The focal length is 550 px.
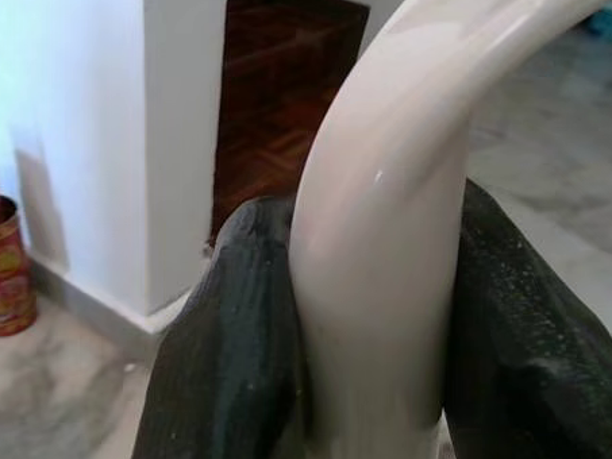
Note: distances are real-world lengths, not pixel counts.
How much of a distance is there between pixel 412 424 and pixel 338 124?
0.042m

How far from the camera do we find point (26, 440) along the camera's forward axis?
81.9 centimetres

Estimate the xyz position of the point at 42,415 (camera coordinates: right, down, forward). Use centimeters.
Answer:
(-41.3, 29.1, 84.9)

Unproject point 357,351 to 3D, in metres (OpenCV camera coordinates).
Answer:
(0.006, 0.015, 0.065)

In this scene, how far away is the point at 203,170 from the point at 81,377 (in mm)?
405

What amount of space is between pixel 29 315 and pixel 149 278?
0.898 feet

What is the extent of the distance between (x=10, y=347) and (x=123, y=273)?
253 mm

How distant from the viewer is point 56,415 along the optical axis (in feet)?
2.796

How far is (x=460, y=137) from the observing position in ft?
0.190

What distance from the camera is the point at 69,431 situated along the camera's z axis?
838 millimetres

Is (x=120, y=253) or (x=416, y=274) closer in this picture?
(x=416, y=274)

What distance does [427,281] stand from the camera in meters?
0.062

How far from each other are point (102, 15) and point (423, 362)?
28.86 inches

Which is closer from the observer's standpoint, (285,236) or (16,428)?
(285,236)

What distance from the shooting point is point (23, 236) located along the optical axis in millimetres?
994

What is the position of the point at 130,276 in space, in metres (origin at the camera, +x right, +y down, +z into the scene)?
(-0.285, 0.075, 0.882)

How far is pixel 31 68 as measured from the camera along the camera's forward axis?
31.12 inches

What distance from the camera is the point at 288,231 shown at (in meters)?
0.069

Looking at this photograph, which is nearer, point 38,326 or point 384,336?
point 384,336

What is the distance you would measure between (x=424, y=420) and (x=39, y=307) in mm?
1074

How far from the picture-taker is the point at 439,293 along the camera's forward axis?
64 mm
